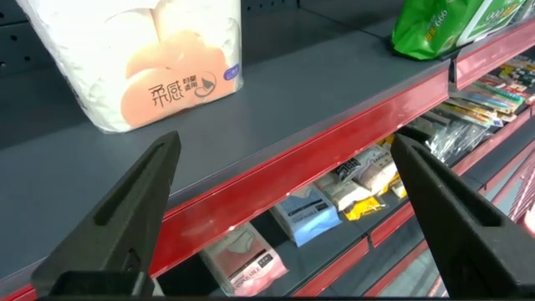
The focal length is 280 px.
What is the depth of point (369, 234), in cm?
65.8
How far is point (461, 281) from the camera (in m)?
0.08
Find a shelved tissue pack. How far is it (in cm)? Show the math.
Position in the image: (145, 53)
Endpoints: (58, 66), (240, 66)
Apparent span = 240 - 58 = 182 px
True span: about 15.6 cm
Distance from the camera = focal length * true span / apparent span = 280 * 15.6 / 182 = 24.0 cm
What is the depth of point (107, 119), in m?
0.25
